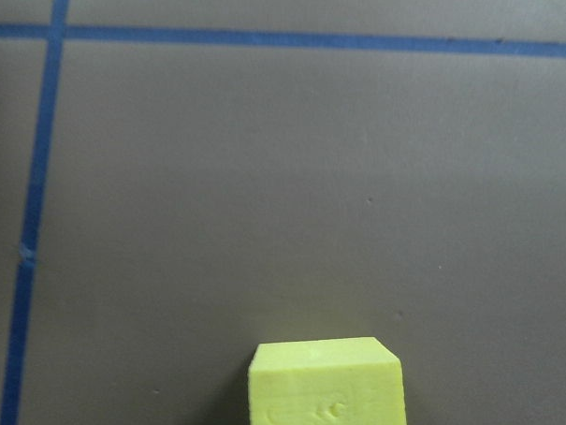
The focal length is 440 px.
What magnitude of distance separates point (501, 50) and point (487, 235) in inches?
4.39

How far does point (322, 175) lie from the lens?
24.7cm

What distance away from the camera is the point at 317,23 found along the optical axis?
10.22 inches

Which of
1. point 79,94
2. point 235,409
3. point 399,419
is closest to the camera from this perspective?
point 399,419

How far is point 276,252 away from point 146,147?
0.313 feet

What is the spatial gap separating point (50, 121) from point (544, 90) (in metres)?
0.288

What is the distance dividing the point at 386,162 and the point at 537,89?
0.100 meters

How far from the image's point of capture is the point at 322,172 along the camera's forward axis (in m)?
0.247

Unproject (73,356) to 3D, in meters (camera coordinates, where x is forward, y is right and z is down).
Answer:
(0.234, -0.112, 0.077)

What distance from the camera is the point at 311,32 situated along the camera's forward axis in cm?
25.9

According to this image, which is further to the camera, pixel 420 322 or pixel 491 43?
pixel 491 43

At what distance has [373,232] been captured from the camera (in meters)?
0.242

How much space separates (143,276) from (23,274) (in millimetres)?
66

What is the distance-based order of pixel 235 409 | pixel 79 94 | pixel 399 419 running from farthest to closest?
1. pixel 79 94
2. pixel 235 409
3. pixel 399 419

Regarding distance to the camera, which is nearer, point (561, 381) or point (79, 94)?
point (561, 381)

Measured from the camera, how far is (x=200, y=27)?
260 mm

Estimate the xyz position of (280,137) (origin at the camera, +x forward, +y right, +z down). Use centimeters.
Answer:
(25.0, -0.2, -4.3)

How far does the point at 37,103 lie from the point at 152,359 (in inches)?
6.33

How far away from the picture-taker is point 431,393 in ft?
0.752

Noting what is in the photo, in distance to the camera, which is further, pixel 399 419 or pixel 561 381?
pixel 561 381

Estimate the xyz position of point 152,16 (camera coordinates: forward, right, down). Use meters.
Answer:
(0.261, -0.078, -0.117)

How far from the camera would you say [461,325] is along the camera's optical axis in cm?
23.4

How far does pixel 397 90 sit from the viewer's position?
0.831 ft
